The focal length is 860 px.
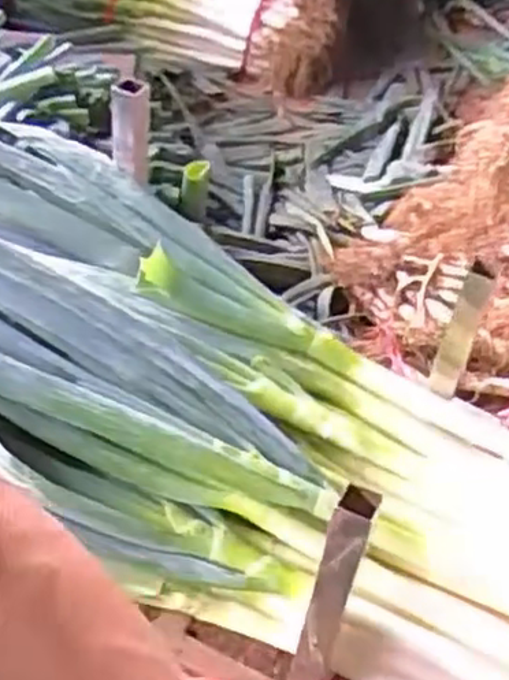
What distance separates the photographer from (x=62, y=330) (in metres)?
0.690

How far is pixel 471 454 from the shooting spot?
0.768 metres

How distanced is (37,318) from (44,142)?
23.5 centimetres

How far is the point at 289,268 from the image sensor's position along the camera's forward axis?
1.323m

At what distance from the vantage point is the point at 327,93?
66.86 inches

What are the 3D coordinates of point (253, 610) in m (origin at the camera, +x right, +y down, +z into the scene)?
(-0.001, 0.218, 0.674)

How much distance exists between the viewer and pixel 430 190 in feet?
4.622

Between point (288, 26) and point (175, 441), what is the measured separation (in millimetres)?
1204

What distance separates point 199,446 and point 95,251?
287 millimetres

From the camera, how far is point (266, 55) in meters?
1.669

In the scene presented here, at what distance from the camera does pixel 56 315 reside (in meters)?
0.693

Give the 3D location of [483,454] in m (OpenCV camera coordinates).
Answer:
(0.203, 0.104, 0.771)

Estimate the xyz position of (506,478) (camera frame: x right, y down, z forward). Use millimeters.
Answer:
(221, 124, 761)

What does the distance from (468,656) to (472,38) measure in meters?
1.510

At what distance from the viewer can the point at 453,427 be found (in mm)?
783

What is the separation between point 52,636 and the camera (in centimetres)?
26.3
